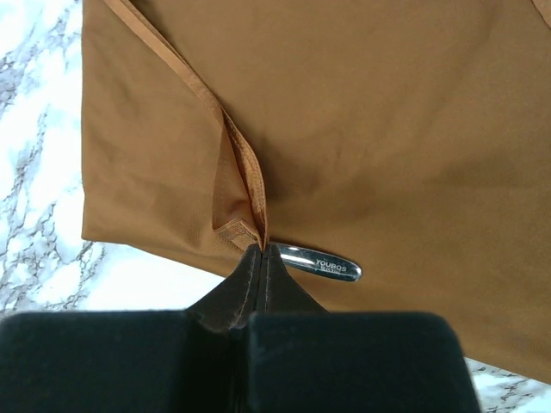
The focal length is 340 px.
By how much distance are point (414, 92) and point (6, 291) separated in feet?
1.326

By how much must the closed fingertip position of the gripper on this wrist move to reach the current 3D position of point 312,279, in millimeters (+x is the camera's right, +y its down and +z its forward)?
(28, 26, 70)

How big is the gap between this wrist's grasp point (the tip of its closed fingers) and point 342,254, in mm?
78

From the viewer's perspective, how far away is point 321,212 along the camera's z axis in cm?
21.1

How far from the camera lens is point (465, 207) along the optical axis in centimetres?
18.5

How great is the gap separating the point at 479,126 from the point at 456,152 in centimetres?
1.7

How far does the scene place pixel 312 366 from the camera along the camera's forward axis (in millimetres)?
31

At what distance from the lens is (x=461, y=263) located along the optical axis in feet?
0.622

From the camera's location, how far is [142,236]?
244 mm

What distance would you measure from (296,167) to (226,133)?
0.163 ft

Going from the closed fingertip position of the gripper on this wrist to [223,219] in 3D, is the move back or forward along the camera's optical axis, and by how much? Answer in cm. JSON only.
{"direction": "forward", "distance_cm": 5.4}

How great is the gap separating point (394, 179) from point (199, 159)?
0.126 meters

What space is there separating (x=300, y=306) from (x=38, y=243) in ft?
1.047

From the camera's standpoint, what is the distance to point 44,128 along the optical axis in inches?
11.07

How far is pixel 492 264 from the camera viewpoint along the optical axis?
7.27 inches

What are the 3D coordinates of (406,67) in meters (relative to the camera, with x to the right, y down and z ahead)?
(0.070, -0.077, 0.183)

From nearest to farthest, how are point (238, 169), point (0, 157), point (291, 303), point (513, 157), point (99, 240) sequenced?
1. point (291, 303)
2. point (513, 157)
3. point (238, 169)
4. point (99, 240)
5. point (0, 157)

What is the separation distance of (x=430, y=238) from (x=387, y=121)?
0.071 metres

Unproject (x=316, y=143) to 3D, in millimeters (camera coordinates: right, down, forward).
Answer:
(23, -40, 206)

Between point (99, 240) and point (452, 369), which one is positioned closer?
point (452, 369)

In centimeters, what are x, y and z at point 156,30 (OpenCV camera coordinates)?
(-8.1, -11.9, 22.4)

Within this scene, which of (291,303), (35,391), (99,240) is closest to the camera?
(35,391)

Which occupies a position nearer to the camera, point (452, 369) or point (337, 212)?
point (452, 369)

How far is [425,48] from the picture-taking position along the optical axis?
0.586ft

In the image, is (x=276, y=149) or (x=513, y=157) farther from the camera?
(x=276, y=149)

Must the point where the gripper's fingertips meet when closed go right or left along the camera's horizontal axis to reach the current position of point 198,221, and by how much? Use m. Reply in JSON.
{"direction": "left", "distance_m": 0.048}

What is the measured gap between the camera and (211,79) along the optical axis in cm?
22.2
